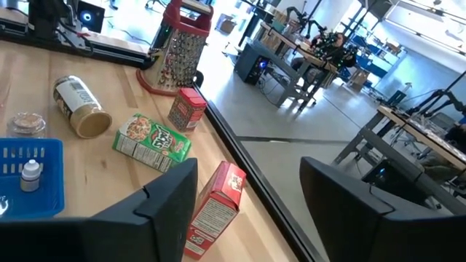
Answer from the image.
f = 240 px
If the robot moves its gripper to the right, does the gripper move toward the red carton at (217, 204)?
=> No.
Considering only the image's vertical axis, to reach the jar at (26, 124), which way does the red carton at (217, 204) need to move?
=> Up.
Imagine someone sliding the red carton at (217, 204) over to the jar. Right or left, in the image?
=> Left.
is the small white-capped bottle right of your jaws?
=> No.
